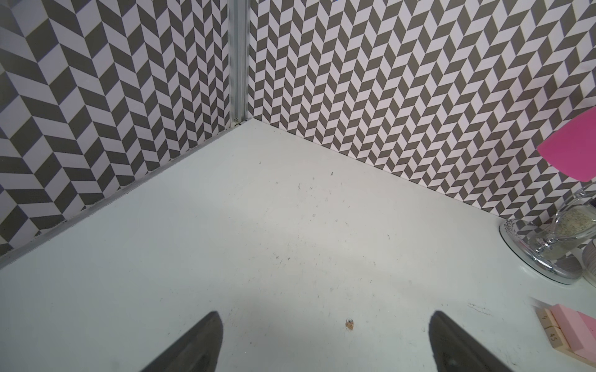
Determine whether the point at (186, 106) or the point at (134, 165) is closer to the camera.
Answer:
The point at (134, 165).
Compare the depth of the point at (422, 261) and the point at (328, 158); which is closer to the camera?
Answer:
The point at (422, 261).
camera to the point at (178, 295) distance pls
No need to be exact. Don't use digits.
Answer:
Twenty-one centimetres.
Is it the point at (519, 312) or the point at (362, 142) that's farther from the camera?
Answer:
The point at (362, 142).
